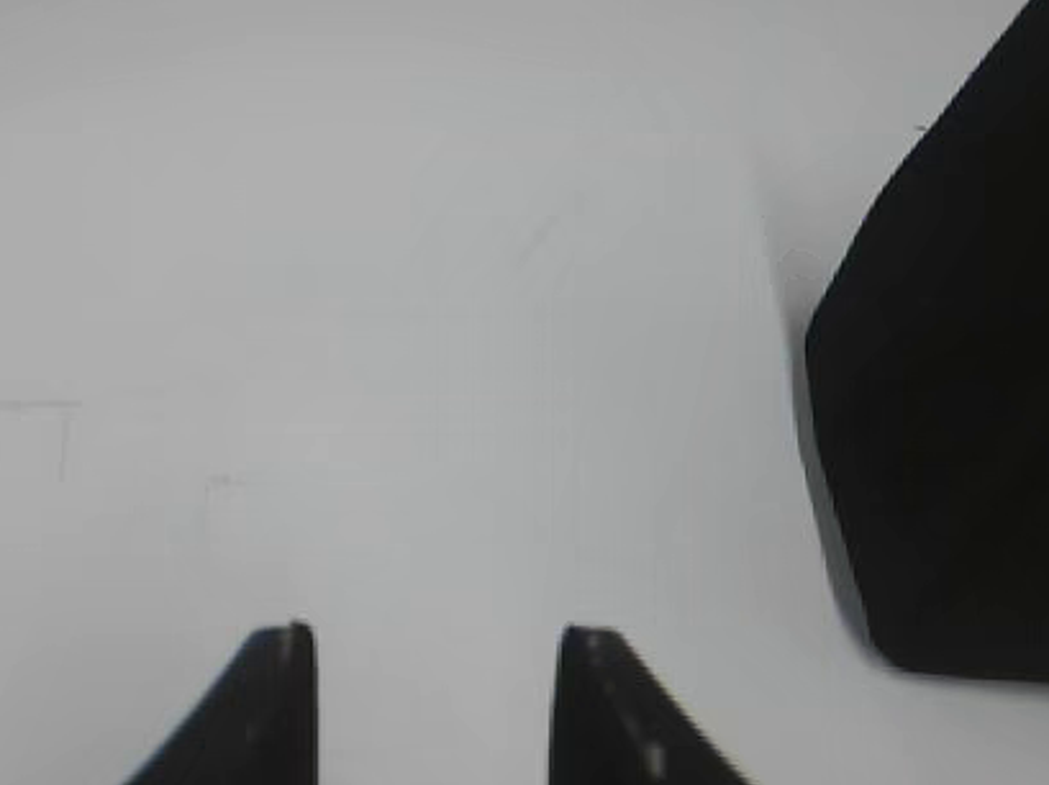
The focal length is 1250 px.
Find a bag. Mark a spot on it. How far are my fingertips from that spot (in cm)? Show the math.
Where the fingertips would meet: at (440, 725), depth ≈ 12.0 cm
Bag: at (1027, 396), depth ≈ 31.5 cm
Forward = object depth − fingertip depth = 31.5 − 12.0 = 19.5 cm
Right of the fingertips ≈ 14.9 cm
Down from the fingertips ≈ -3.0 cm
Distance = √(forward² + right² + down²) = √(19.5² + 14.9² + (-3.0)²) = 24.7 cm
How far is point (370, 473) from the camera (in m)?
0.38
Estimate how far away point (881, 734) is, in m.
0.34
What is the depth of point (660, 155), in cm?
48.6
